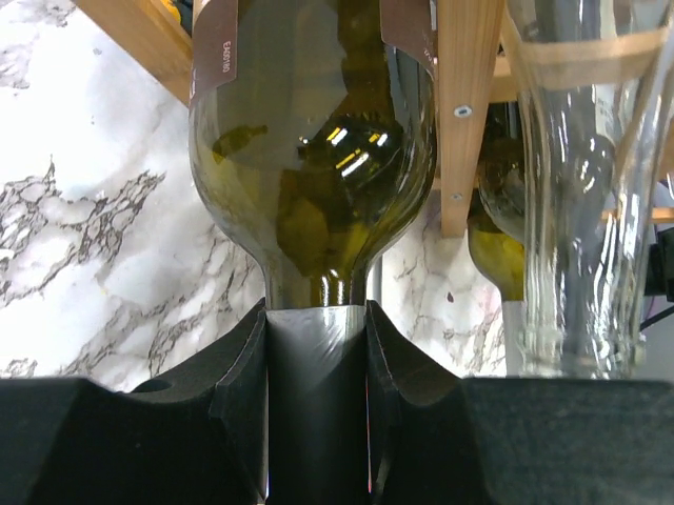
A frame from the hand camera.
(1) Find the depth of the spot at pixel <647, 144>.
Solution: ~0.111 meters
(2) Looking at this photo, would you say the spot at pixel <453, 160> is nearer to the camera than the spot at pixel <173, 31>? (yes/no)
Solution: No
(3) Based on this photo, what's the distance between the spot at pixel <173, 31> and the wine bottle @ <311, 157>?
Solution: ~0.071 meters
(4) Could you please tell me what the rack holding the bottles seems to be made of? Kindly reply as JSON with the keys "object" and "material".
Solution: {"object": "rack", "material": "wood"}
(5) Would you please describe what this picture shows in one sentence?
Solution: A black gripper is at the neck of a green glass bottle, with a rack, a clear glass item and more green glass beside it, above a white surface with grey marbling.
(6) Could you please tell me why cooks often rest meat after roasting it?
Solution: Resting helps the meat hold on to its juices when it is sliced.
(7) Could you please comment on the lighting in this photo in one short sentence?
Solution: The scene is brightly lit, with light reflections visible on the glass.
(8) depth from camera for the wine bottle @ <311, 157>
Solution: ~0.100 meters
